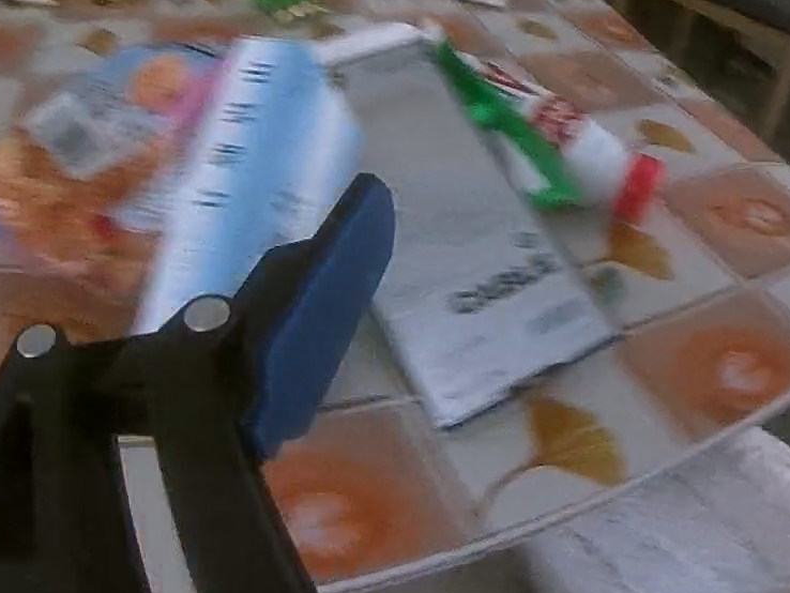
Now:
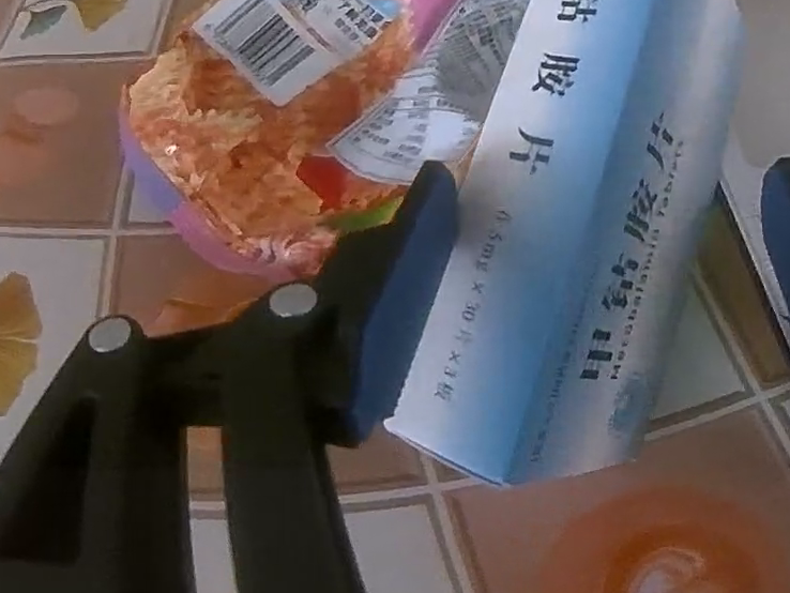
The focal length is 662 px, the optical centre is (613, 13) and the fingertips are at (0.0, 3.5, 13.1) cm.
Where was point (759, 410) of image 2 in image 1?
[396, 409]
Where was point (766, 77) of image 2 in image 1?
[378, 163]
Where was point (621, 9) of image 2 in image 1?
[269, 116]
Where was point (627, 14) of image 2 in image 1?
[273, 120]
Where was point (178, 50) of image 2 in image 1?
[12, 138]
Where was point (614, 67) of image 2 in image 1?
[262, 153]
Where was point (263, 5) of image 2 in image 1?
[69, 114]
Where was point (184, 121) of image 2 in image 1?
[16, 183]
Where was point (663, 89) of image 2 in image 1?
[290, 168]
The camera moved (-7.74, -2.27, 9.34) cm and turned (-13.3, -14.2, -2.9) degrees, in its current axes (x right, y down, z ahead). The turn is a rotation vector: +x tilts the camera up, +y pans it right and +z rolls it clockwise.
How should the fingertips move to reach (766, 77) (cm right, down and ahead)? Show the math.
Same point in image 1: (378, 163)
Lens distortion: too large to triangulate
Depth by eye ≈ 20.4 cm
Right of the camera = (x - centre x) × depth / focal length = (766 - 613) × 20.4 / 662 = 4.7 cm
Down from the camera = (y - centre y) × depth / focal length = (77 - 13) × 20.4 / 662 = 2.0 cm
From the fingertips = (right, down, depth) - fingertips = (4.7, 2.0, 20.4) - (0.0, 3.5, 13.1) = (4.7, -1.5, 7.3) cm
Between the fingers? no
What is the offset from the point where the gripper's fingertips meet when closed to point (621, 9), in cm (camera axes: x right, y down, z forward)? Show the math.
Same point in image 1: (269, 116)
Lens distortion: too large to triangulate
Depth by eye ≈ 14.1 cm
Right of the camera = (x - centre x) × depth / focal length = (621 - 613) × 14.1 / 662 = 0.2 cm
Down from the camera = (y - centre y) × depth / focal length = (9 - 13) × 14.1 / 662 = -0.1 cm
From the fingertips = (right, down, depth) - fingertips = (0.2, -0.1, 14.1) - (0.0, 3.5, 13.1) = (0.2, -3.6, 1.0) cm
Between the fingers? no
